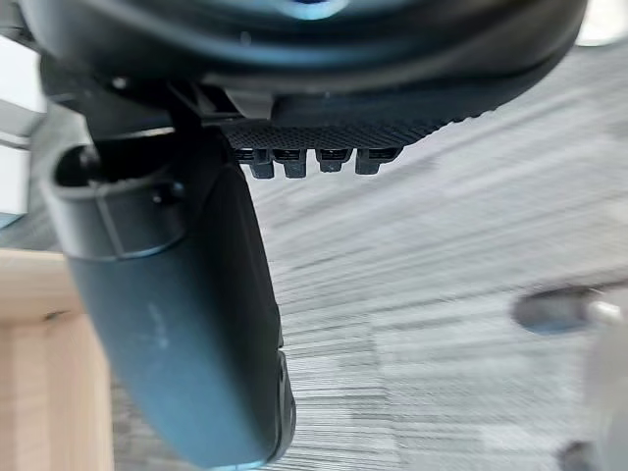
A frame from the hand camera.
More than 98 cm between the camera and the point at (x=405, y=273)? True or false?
False
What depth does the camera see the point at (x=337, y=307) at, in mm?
693 mm
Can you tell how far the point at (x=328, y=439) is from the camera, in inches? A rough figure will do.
27 in
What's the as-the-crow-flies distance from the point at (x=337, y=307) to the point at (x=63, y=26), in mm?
684 mm
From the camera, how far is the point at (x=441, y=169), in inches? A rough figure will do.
24 in
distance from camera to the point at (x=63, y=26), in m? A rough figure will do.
0.04 m
